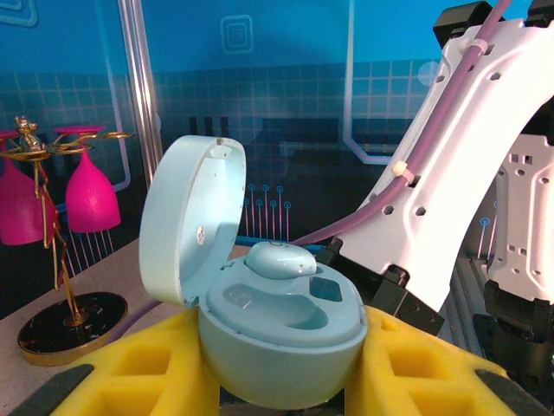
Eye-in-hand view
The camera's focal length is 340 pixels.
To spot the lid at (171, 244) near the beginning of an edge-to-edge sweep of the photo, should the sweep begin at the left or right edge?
left
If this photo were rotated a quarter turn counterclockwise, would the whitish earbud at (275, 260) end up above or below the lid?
above
